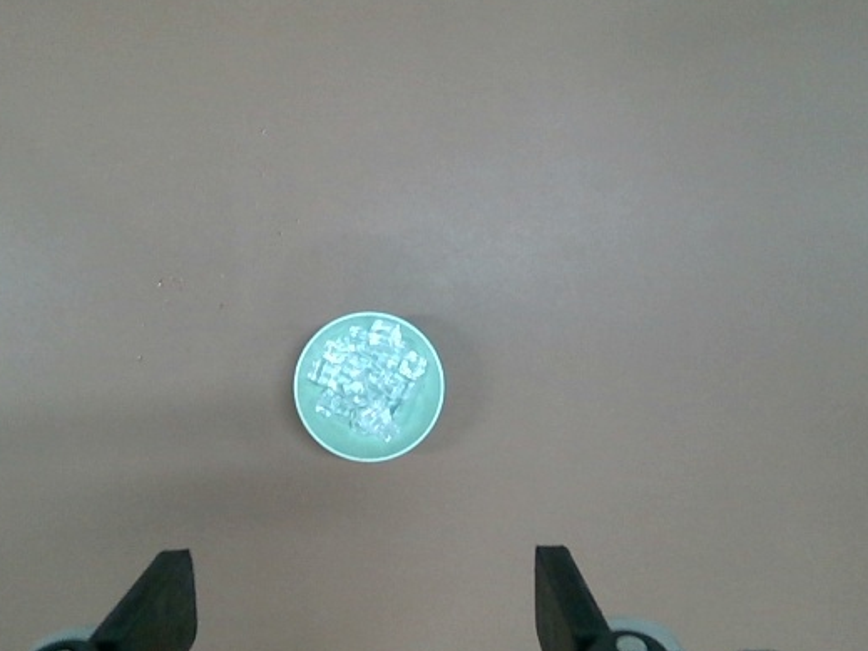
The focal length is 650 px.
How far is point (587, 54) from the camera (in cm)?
62.3
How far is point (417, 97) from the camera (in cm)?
62.2
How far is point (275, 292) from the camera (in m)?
0.63
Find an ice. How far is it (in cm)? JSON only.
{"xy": [372, 379], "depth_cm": 60.8}
